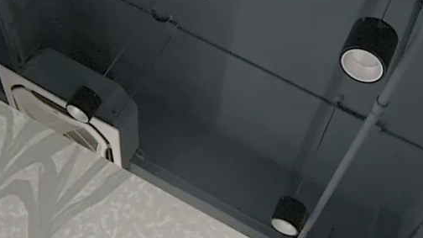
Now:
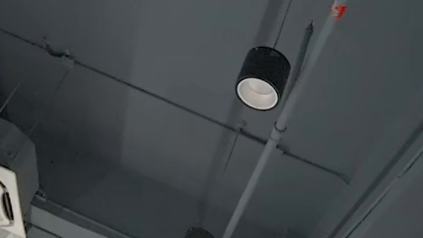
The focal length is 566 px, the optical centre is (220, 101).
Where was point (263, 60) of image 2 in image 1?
[370, 32]
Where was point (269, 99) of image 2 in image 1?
[374, 72]
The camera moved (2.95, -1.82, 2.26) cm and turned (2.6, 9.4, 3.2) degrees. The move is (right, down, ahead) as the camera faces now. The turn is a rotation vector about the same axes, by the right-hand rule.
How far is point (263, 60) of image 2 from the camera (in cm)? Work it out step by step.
In image 1: (370, 32)
Lens distortion: small, but non-square pixels can throw off triangulation
Estimated depth ≈ 201.1 cm
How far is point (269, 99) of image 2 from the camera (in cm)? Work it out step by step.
In image 1: (374, 72)
Lens distortion: small
Without the rotation = (374, 72) rotated by (-2.6, -9.4, -3.2) degrees = (276, 93)
Parallax in x = 276 - 269 = 7 px, too small to triangulate
Estimated depth ≈ 202.7 cm
